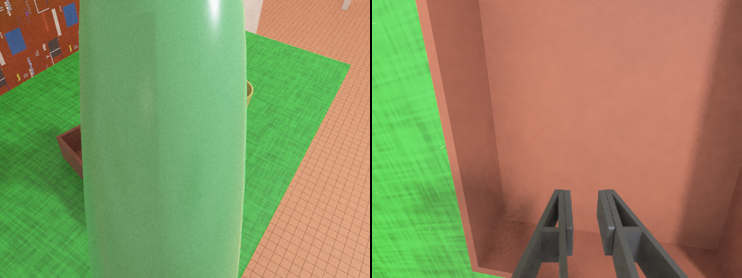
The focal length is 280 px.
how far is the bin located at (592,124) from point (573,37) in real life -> 5.6 cm
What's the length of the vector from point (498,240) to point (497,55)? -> 13.9 cm
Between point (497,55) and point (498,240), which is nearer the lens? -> Point (497,55)
